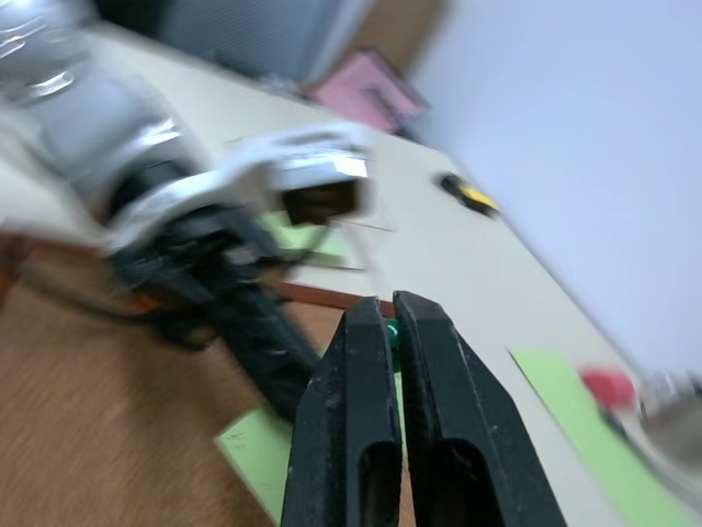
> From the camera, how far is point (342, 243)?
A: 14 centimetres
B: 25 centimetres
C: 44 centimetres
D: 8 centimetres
C: 44 centimetres
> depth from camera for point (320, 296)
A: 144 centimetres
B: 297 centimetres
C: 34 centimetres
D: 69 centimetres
C: 34 centimetres
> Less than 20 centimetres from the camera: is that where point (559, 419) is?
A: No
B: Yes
A: No
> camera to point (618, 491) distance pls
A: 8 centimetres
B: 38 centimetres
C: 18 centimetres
B: 38 centimetres
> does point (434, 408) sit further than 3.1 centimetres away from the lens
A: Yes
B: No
A: Yes
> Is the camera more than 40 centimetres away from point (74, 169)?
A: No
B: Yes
A: No
